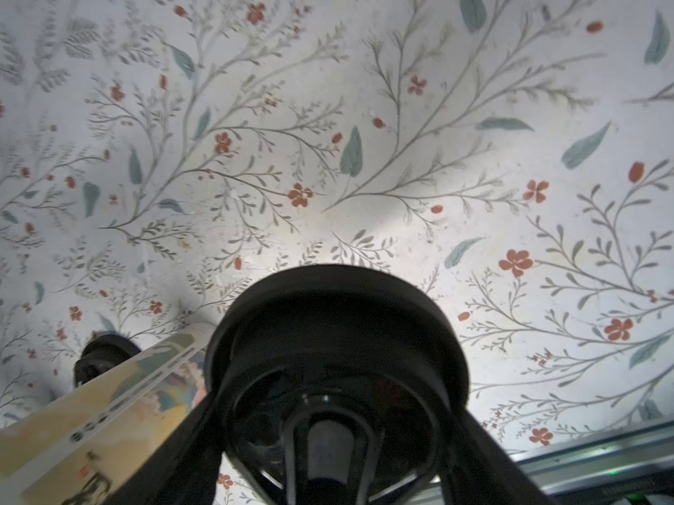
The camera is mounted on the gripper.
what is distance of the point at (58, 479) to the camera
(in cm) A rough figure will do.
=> roughly 12 cm
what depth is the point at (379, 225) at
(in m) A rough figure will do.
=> roughly 0.22 m
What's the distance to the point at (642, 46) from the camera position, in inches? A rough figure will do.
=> roughly 7 in
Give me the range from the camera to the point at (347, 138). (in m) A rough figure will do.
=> roughly 0.21 m
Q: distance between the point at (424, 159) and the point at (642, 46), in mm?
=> roughly 133 mm
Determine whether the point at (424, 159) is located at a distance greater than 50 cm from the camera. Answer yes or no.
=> no
